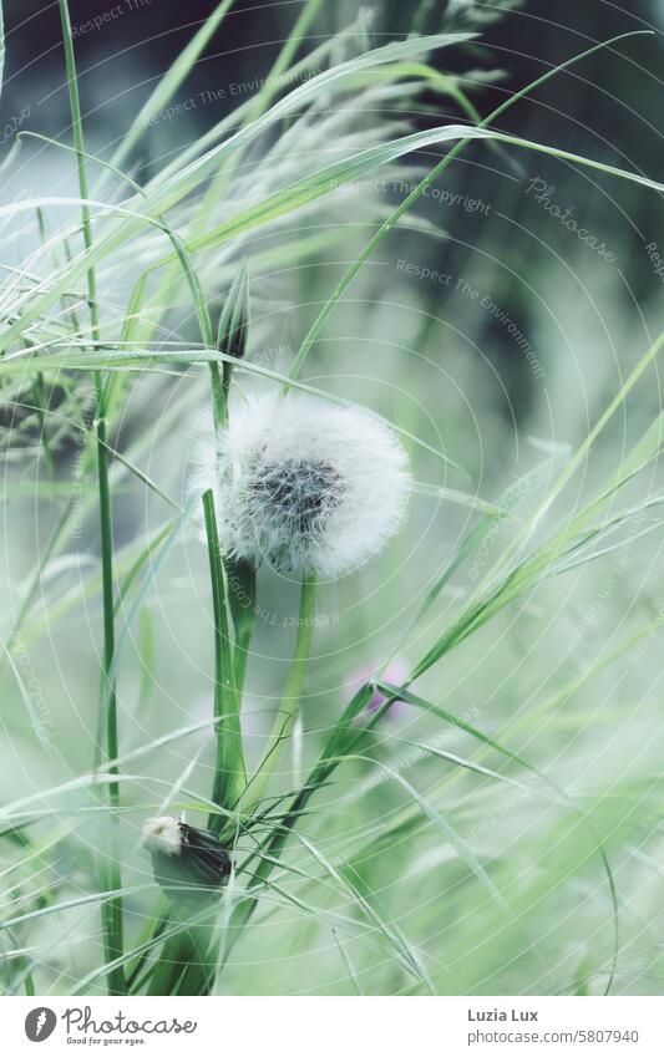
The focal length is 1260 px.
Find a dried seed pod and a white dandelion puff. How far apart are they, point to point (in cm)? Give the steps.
Dried seed pod: pixel (186, 859), depth ≈ 25.1 cm
White dandelion puff: pixel (304, 484), depth ≈ 27.1 cm
Gap across the image ≈ 7.9 cm
Depth gap = 27.1 - 25.1 = 2.0 cm
Distance = √(gap across the image² + depth gap²) = √(7.9² + 2.0²) = 8.1 cm
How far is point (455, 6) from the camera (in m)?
0.32
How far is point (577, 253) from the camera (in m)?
0.34
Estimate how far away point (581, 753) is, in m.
0.33
